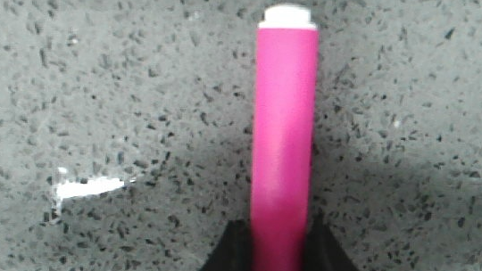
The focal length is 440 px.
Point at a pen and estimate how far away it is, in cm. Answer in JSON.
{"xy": [283, 185], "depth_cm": 10.1}
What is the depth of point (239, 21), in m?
0.121
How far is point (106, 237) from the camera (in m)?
0.126
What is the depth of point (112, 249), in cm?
12.7
